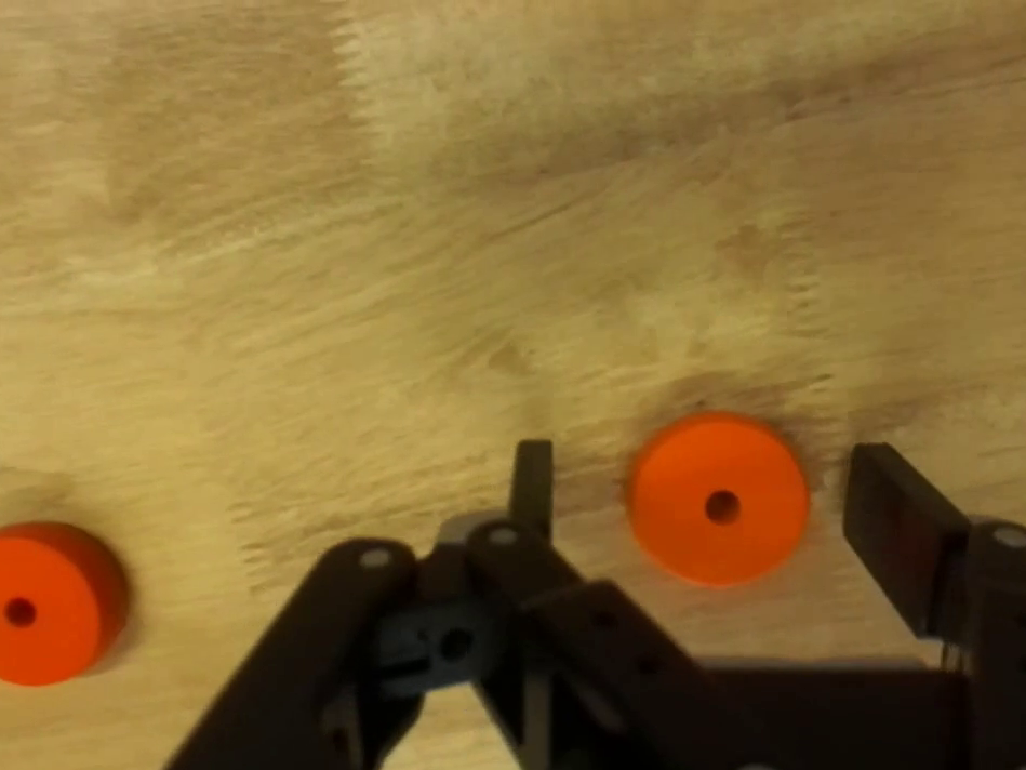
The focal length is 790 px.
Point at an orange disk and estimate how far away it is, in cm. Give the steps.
Pixel: (37, 582)
Edges: (37, 522), (37, 685)
Size in pixels = 685 - 522 = 163 px
Real size ≈ 3.8 cm
Distance = focal length × real size / size in pixels = 790 × 3.8 / 163 = 18.4 cm
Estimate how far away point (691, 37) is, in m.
0.16
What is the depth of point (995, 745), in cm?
7.3
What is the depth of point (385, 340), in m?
0.17
